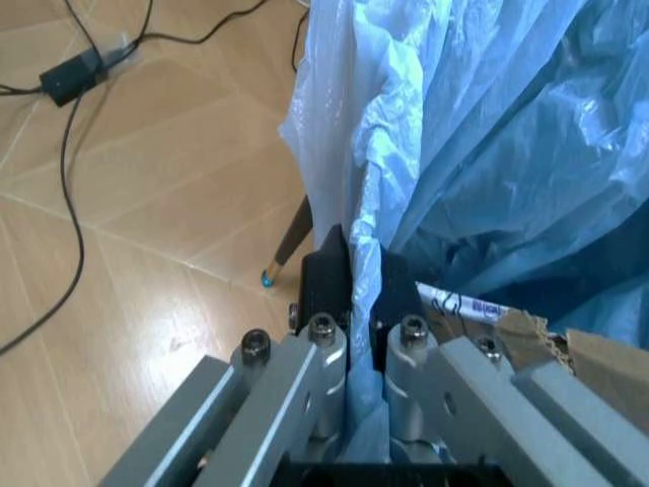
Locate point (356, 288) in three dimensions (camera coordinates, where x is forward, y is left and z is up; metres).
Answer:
(0.103, -0.010, -0.010)

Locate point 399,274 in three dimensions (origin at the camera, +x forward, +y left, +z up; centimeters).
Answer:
(11.3, -2.6, -0.7)

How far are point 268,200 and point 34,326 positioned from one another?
518 mm

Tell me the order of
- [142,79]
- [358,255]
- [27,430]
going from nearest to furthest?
[358,255] < [27,430] < [142,79]

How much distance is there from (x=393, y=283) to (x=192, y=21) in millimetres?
1038

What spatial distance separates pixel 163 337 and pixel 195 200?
0.252 m

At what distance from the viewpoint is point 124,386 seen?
2.143ft

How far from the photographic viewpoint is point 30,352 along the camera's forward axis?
0.619m

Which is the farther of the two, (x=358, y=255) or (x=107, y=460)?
(x=107, y=460)

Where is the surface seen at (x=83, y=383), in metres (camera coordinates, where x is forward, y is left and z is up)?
(0.633, 0.467, -0.199)

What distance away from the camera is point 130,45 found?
84.1 centimetres

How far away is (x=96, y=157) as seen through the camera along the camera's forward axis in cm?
75.1

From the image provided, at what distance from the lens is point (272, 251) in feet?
2.718

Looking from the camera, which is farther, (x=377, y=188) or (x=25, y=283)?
(x=25, y=283)

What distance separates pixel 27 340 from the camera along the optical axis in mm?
622

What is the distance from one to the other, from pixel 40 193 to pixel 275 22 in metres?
0.717

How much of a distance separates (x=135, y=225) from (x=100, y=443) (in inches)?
13.32

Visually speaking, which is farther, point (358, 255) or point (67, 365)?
point (67, 365)

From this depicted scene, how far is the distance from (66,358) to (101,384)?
0.076 meters

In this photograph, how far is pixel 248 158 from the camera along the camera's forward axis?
87.5cm

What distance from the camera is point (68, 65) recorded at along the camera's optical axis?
758 millimetres

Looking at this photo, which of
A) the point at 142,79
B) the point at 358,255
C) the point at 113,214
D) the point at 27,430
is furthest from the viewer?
the point at 142,79

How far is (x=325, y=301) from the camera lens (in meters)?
0.102
